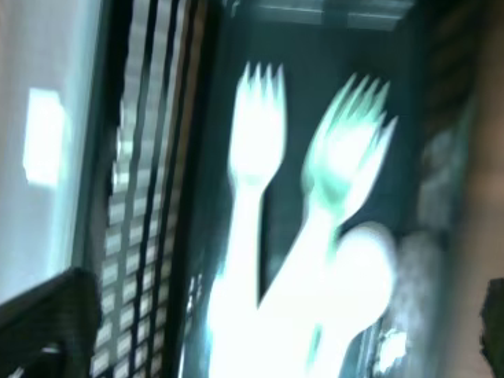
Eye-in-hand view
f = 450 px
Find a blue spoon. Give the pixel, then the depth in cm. I don't see a blue spoon.
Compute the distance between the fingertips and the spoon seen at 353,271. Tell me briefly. About 13.1 cm straight-line.
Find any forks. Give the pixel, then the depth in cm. 253,135, 22.9 cm
